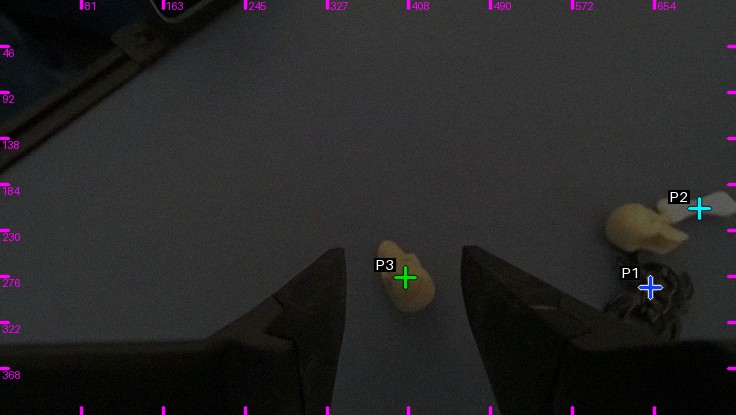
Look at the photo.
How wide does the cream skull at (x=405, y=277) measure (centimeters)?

1.3 cm

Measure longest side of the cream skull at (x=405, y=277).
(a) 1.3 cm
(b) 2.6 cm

(b) 2.6 cm

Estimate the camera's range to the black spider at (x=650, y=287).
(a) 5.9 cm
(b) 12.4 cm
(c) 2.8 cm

(b) 12.4 cm

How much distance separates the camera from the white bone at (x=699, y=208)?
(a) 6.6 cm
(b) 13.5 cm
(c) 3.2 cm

(b) 13.5 cm

